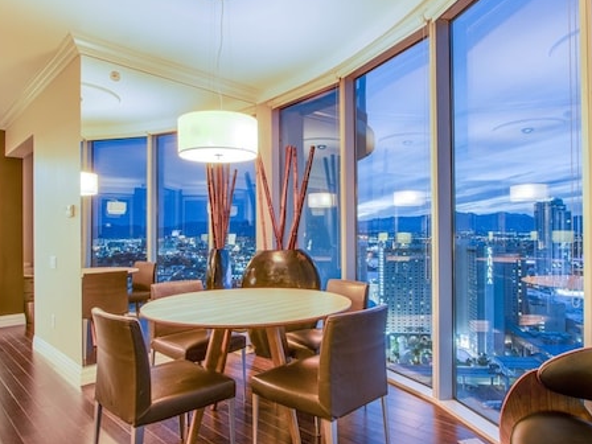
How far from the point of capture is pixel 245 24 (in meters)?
2.90

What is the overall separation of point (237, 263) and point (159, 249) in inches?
34.8

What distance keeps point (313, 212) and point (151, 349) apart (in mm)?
2057

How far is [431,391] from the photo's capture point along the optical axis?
267cm

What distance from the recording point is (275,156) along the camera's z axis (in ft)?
14.0

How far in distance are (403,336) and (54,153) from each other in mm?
3678

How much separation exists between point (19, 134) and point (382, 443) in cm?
537

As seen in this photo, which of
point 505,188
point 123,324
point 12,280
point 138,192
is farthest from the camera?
point 12,280

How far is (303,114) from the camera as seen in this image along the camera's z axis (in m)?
4.10

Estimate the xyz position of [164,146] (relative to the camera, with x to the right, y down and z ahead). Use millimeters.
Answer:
(-1493, -857, 4231)

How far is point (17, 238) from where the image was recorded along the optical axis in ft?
17.7

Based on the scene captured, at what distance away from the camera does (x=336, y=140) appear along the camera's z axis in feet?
12.0

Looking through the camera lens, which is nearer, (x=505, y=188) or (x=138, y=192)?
(x=505, y=188)

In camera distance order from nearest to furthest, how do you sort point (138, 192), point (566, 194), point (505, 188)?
point (566, 194) < point (505, 188) < point (138, 192)

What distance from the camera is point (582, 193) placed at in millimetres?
1715

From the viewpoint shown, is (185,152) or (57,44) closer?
(185,152)

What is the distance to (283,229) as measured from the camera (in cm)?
362

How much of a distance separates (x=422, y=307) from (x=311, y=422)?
1.20 m

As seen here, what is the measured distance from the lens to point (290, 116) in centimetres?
426

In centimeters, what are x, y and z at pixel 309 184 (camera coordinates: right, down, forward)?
(15, -39, 385)

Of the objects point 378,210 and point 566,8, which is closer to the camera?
point 566,8

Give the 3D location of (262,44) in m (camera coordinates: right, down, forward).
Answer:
(-0.29, -1.52, 3.22)

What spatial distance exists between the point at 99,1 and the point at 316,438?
3220 mm
